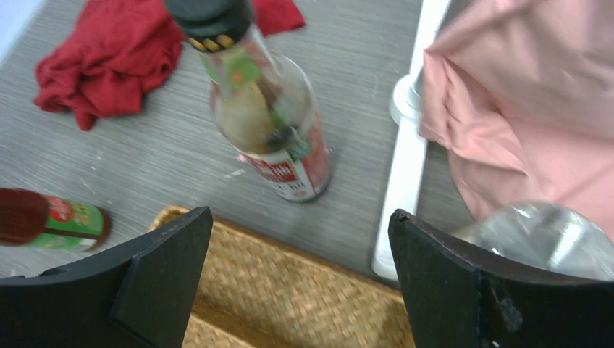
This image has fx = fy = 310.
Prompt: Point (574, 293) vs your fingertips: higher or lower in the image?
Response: lower

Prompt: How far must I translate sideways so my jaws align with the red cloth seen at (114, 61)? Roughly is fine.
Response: left by 23 centimetres

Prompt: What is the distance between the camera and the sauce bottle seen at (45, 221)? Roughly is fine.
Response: 29 centimetres

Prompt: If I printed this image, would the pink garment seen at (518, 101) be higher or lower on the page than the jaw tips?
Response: higher

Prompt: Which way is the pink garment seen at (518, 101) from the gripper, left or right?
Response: right

